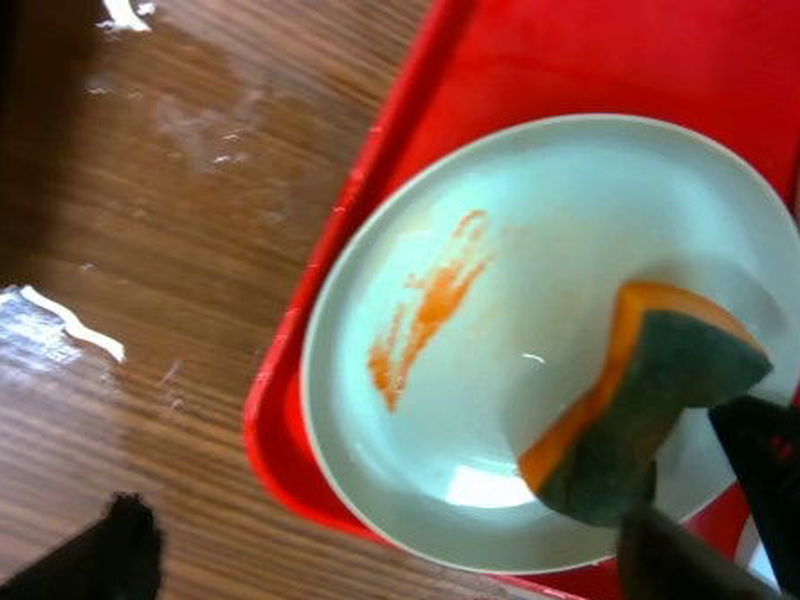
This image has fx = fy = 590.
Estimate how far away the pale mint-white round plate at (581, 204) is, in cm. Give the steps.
True size ≈ 18.5 cm
Opposite edges: (350, 506), (744, 163)
Size in the image = √((744 − 350)² + (506 − 163)²) = 522 px
Distance = focal length × true size ÷ size in the image = 590 × 18.5 ÷ 522 = 20.9 cm
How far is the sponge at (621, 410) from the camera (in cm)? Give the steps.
True size ≈ 9.3 cm
Opposite edges: (541, 498), (716, 306)
Size in the image = √((716 − 541)² + (498 − 306)²) = 260 px
Distance = focal length × true size ÷ size in the image = 590 × 9.3 ÷ 260 = 21.1 cm
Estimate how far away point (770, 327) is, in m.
0.216
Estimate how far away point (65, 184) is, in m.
0.190
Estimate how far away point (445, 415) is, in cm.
23.5
